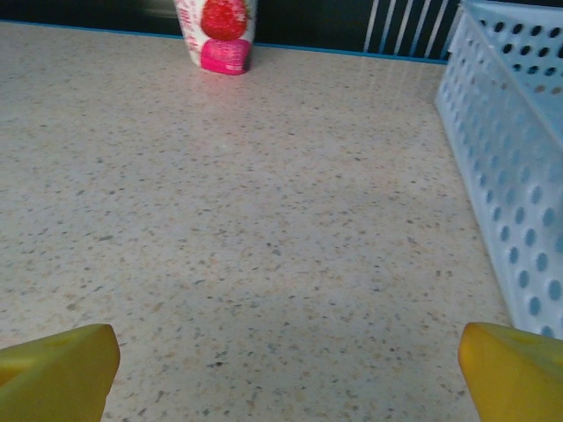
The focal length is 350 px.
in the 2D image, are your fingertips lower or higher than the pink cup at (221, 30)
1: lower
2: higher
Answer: 1: lower
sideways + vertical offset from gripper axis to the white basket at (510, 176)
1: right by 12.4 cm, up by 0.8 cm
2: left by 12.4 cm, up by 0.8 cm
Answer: 1: right by 12.4 cm, up by 0.8 cm
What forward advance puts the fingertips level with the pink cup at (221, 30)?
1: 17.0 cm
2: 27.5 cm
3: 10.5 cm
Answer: 2: 27.5 cm
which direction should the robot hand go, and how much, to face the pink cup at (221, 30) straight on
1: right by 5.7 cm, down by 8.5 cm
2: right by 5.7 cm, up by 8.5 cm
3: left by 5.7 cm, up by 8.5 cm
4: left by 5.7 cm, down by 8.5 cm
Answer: 3: left by 5.7 cm, up by 8.5 cm
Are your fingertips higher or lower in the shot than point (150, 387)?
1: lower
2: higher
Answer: 2: higher
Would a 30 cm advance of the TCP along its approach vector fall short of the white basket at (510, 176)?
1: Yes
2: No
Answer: 2: No
